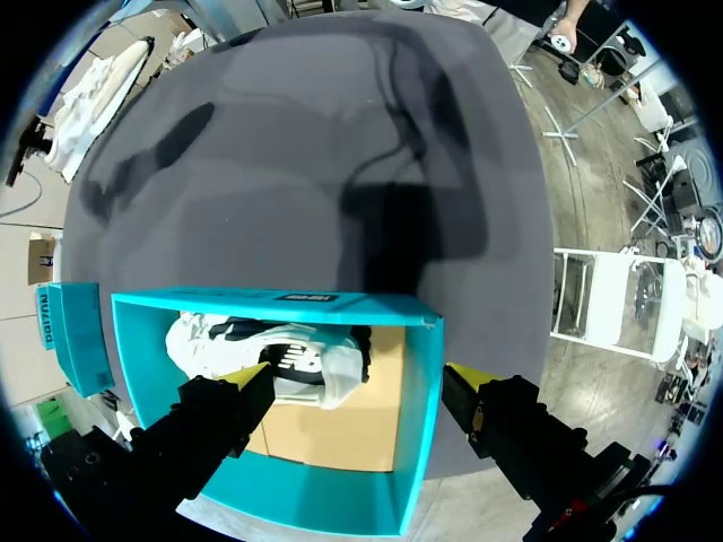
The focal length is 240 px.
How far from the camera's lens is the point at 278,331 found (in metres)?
0.217

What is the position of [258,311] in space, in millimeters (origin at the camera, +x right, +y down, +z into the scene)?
(-73, 25, 160)

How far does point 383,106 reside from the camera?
29.0 cm

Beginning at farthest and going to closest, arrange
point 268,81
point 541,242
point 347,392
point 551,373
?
point 551,373 → point 268,81 → point 541,242 → point 347,392

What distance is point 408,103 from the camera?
0.287 metres

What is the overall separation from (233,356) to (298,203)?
204 millimetres

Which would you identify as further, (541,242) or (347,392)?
(541,242)

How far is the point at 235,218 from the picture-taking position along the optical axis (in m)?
0.306

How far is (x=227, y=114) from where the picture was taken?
0.306 meters

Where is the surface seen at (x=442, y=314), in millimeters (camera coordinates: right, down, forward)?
(105, 49, 290)

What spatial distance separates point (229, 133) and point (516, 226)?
47.3 cm

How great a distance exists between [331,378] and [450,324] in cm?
17.9

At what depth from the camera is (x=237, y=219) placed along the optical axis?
1.002ft

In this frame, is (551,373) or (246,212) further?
(551,373)

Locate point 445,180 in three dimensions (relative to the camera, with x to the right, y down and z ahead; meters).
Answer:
(0.115, -0.129, 0.286)

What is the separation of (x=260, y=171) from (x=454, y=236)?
28.6cm

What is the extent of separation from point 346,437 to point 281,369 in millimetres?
154

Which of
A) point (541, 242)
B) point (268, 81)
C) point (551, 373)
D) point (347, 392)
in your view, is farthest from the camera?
point (551, 373)

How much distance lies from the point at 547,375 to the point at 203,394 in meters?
1.616

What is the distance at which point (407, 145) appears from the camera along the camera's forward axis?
0.947ft

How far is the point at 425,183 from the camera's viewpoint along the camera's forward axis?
0.288 meters

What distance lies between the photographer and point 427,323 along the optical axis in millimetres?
151

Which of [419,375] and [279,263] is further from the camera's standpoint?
[279,263]
